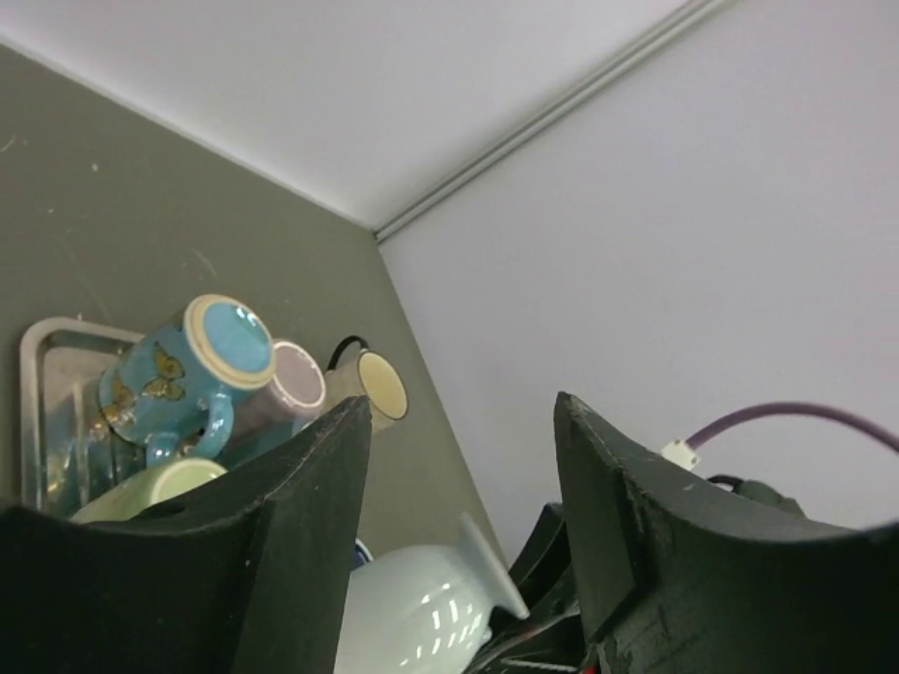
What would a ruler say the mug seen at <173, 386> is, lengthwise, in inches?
5.4in
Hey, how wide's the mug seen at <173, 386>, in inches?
3.7in
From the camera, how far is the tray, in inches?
15.2in
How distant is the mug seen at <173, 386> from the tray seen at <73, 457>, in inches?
3.3in
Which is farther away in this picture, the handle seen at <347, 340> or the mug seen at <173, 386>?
the handle
